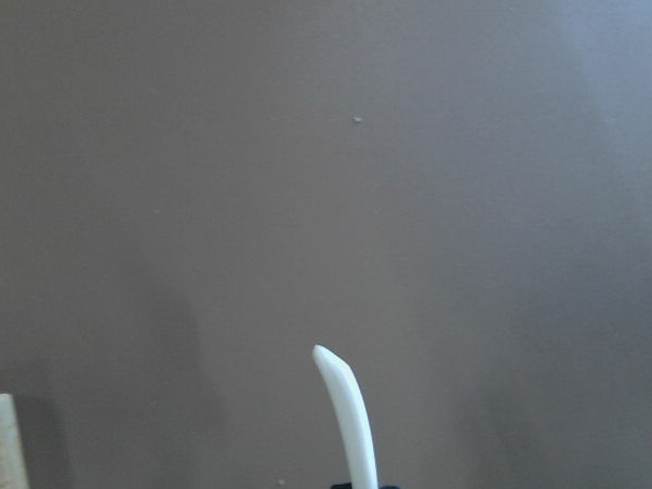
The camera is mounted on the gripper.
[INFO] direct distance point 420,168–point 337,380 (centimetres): 13.1
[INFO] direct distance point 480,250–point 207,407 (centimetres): 15.1
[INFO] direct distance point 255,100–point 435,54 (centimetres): 10.1
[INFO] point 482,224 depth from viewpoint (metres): 0.258
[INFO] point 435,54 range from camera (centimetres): 27.0
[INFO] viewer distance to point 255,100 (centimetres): 24.8
